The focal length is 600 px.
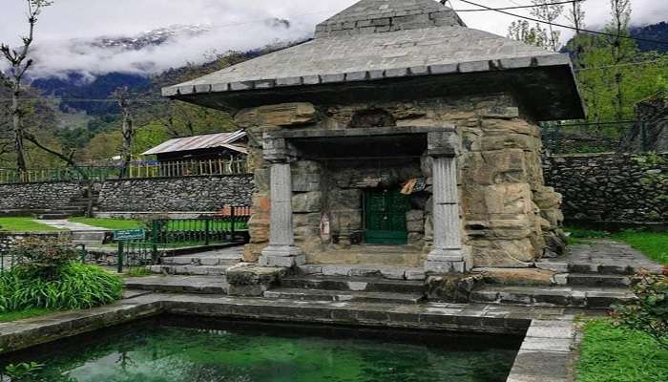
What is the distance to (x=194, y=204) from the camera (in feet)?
86.4

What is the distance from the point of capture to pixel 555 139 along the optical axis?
18625 mm

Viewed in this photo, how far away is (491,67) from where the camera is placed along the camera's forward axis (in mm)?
8031

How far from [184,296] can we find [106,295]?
45.0 inches

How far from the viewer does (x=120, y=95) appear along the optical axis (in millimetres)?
37312

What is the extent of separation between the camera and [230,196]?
83.9 ft

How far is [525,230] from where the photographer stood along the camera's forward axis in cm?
885

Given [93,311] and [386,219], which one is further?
[386,219]

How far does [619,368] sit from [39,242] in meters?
7.51

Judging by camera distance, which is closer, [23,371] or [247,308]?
[23,371]

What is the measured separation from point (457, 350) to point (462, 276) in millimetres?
1645

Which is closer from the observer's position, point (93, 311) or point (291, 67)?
point (93, 311)

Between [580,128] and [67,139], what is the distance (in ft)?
140

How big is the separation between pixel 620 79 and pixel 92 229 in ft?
74.1

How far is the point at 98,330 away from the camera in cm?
766

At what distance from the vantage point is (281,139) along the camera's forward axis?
373 inches

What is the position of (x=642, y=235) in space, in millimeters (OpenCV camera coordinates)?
(7404, 1064, 14477)

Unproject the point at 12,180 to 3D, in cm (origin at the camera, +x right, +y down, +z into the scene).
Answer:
(-1837, -57, 3453)

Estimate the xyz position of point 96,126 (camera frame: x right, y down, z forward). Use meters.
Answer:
(-26.05, -7.08, 66.31)

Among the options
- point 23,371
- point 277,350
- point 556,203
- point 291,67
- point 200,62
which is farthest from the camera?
point 200,62

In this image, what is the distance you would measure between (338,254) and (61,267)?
4.24m

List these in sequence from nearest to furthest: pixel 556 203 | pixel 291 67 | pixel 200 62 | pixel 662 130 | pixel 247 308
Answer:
pixel 247 308 < pixel 291 67 < pixel 556 203 < pixel 662 130 < pixel 200 62

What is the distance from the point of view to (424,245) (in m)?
9.55
